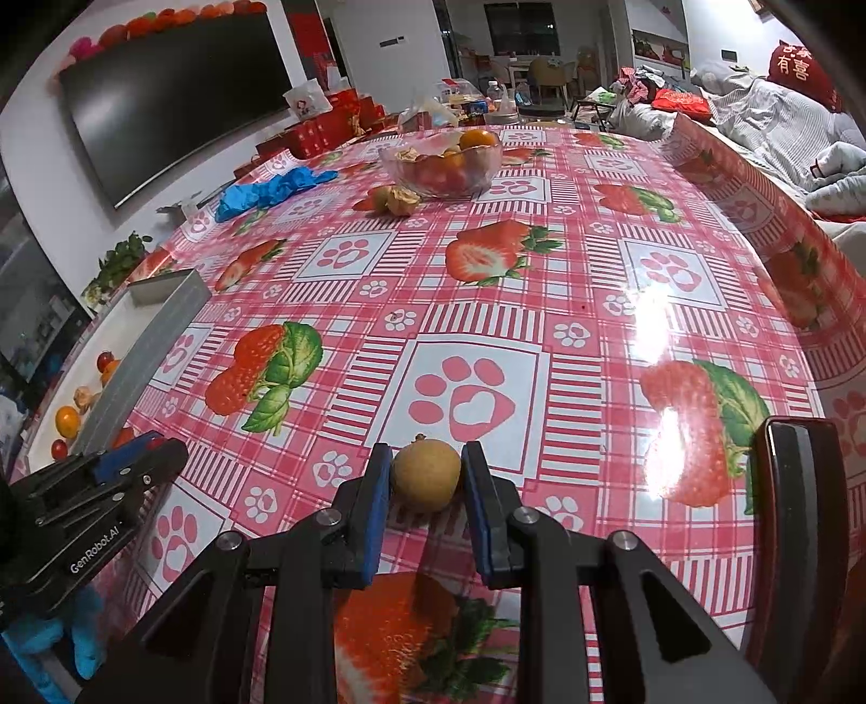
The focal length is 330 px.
**Question:** If I put my fingers on the right side of the small brown kiwi-like fruit at <425, 475>, from the camera's view, are they between the small brown kiwi-like fruit at <425, 475> and the red fruit at <227, 394>?
1: no
2: yes
**Answer:** 1

**Question:** If some code reports x(the small brown kiwi-like fruit at <425, 475>) > x(the red fruit at <227, 394>) for this photo, which way across the image, left or right, does its x-axis run?
1: right
2: left
**Answer:** 1

